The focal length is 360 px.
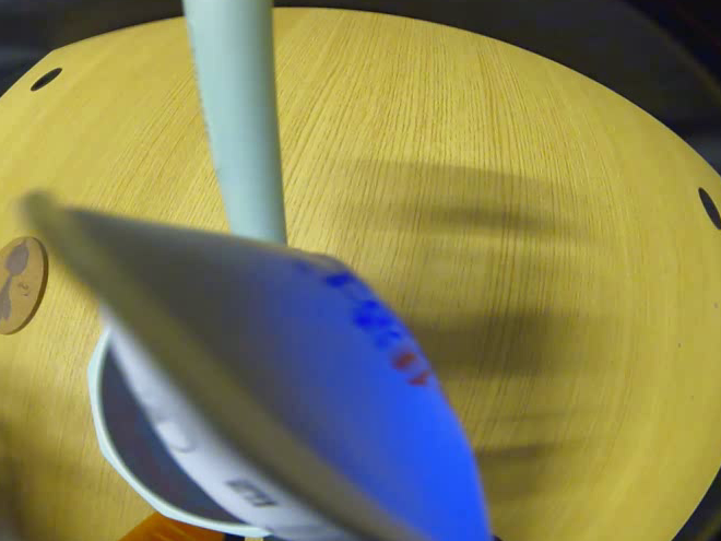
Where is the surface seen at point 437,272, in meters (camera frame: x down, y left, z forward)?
(0.000, -0.042, 0.185)

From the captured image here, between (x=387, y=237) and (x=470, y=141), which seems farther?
(x=470, y=141)

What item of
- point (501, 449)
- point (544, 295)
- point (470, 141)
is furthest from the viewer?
point (470, 141)

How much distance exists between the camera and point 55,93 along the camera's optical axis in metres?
0.245

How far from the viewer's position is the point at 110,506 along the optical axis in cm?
12.4

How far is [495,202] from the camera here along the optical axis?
0.665 ft

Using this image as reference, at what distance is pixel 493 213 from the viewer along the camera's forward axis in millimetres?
200

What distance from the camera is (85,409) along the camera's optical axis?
145mm

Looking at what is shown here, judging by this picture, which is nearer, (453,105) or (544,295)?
(544,295)

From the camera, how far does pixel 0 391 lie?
5.41 inches

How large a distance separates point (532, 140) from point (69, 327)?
1.167ft

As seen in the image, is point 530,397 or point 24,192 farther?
point 24,192

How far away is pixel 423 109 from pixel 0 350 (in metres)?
0.375

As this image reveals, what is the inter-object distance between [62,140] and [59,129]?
28 millimetres

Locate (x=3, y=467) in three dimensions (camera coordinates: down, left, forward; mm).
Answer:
(165, 264, 115)

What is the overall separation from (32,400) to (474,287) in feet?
0.967

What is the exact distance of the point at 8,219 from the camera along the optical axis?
185 mm

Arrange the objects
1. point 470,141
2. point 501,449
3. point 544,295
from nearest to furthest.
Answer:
point 501,449 → point 544,295 → point 470,141

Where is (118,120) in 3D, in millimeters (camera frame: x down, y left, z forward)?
(-157, 190, 220)

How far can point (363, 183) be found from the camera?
0.661 feet

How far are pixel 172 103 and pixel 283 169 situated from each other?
0.443 feet

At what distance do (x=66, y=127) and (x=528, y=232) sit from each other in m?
0.396

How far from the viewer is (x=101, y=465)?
0.439 ft
